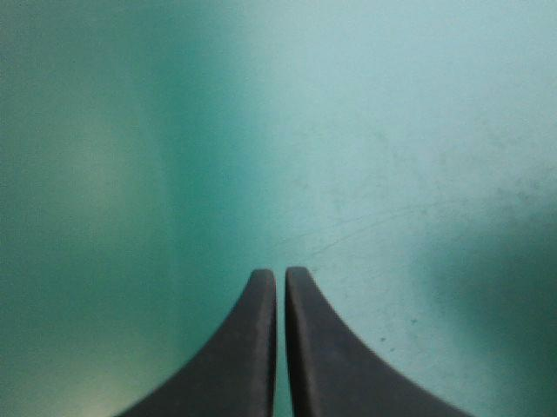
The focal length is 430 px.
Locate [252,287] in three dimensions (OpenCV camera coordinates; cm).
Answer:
(-0.5, 2.4, 10.4)

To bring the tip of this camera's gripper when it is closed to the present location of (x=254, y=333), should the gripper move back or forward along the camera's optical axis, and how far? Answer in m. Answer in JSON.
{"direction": "back", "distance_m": 0.037}

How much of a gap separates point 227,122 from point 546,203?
0.308 m

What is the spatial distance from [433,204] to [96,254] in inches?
12.20

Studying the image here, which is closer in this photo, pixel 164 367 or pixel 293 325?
pixel 293 325

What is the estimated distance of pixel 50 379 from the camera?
0.349m

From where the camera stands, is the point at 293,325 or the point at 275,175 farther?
the point at 275,175

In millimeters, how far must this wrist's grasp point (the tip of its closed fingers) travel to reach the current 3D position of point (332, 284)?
265

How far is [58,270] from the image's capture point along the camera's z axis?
383 millimetres

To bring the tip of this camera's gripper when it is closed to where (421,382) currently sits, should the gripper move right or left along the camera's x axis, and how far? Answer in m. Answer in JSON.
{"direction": "right", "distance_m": 0.115}

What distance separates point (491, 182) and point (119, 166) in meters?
0.353

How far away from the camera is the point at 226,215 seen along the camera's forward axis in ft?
1.311

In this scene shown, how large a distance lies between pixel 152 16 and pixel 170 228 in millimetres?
253

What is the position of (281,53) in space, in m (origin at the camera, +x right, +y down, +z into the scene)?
(0.007, -0.144, 0.463)

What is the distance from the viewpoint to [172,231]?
39.5cm

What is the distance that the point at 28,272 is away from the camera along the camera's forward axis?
38.3 cm

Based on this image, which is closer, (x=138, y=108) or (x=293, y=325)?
(x=293, y=325)

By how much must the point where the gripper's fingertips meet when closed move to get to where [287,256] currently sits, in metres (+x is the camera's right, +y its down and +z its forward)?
(0.010, 0.031, 0.264)

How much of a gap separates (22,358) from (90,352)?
0.055 metres

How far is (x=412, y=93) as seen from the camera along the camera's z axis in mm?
439

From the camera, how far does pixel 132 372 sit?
0.351 metres

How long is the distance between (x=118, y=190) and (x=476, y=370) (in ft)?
1.142

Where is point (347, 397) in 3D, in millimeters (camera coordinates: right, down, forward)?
(10, 30, 61)

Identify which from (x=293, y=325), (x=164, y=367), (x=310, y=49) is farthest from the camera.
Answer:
(x=310, y=49)

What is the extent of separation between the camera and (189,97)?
0.448 m

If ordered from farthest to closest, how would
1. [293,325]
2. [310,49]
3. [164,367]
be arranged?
[310,49], [164,367], [293,325]

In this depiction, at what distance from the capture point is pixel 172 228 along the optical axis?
397 millimetres
